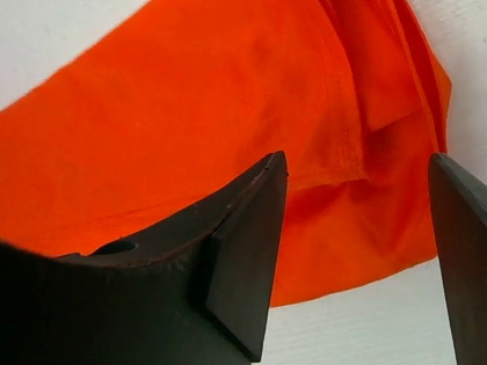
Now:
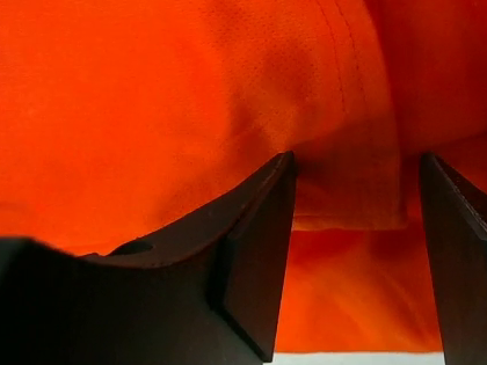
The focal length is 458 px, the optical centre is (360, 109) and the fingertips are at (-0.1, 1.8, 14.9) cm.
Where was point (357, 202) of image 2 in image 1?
[336, 161]
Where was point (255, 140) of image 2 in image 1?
[275, 124]
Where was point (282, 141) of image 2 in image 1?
[290, 125]
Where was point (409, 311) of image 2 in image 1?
[377, 241]
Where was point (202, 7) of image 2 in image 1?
[248, 50]
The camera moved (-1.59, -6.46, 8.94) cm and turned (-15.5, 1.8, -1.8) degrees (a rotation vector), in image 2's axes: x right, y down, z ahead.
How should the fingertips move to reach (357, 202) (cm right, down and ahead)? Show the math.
Match in image 1: (336, 161)
Lens distortion: small
Without the rotation = (336, 161) rotated by (15.5, -1.8, 1.8) degrees = (322, 35)
Parallax in y = 35 - 202 = -167 px
Pixels from centre = 35 - 109 = -74 px
Depth = (focal length · move down - pixels from centre · move ahead) / parallax = (458 · (-6.46) - (-74) · 8.94) / (-167) = (-2958.68 - (-661.56)) / (-167) = -2297.12 / (-167) = 13.8 cm
Right of the camera = (x - centre x) · depth / focal length = (357 - 360) · 13.8 / 458 = -0.1 cm
Down from the camera = (y - centre y) · depth / focal length = (202 - 109) · 13.8 / 458 = 2.8 cm
Offset = (right, down, depth) - fingertips = (-0.1, 2.8, 13.8) - (-0.1, 1.8, 14.9) = (0.0, 1.0, -1.1) cm
Is that point where the fingertips would close? yes
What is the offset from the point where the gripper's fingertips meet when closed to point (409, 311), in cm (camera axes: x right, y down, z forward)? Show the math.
Match in image 1: (377, 241)
Lens distortion: small
Without the rotation = (377, 241) rotated by (15.5, -1.8, 1.8) degrees = (360, 114)
Parallax in y = 114 - 311 = -197 px
Pixels from centre = 114 - 109 = 5 px
Depth = (focal length · move down - pixels from centre · move ahead) / parallax = (458 · (-6.46) - 5 · 8.94) / (-197) = (-2958.68 - 44.7) / (-197) = -3003.38 / (-197) = 15.2 cm
Right of the camera = (x - centre x) · depth / focal length = (409 - 360) · 15.2 / 458 = 1.6 cm
Down from the camera = (y - centre y) · depth / focal length = (311 - 109) · 15.2 / 458 = 6.7 cm
Offset = (right, down, depth) - fingertips = (1.6, 6.7, 15.2) - (-0.1, 1.8, 14.9) = (1.7, 4.9, 0.3) cm
Is that point where the fingertips would close? no
